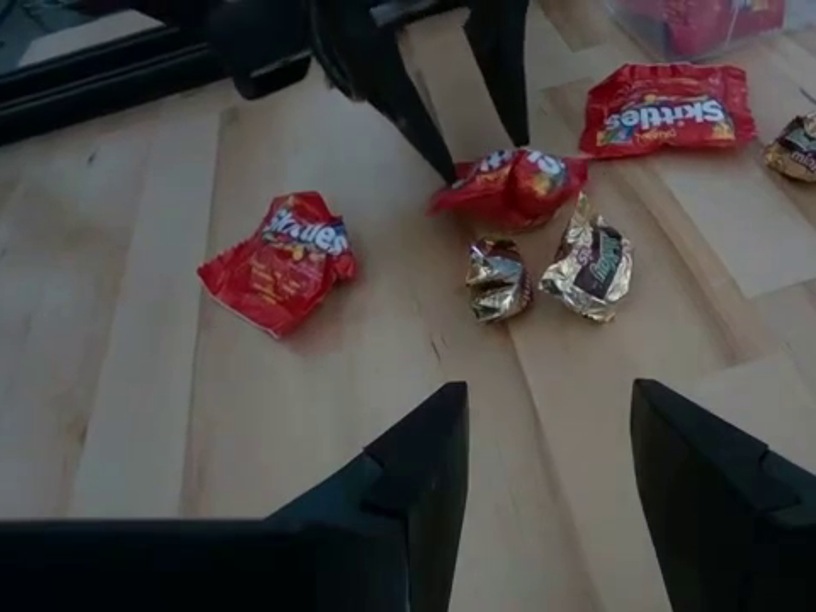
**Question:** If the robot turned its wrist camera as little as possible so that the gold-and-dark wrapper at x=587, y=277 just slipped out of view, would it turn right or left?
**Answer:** left

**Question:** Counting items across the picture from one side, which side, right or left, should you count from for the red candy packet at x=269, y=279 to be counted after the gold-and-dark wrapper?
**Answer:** right

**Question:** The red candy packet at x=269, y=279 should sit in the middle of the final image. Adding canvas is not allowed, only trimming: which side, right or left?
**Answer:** right

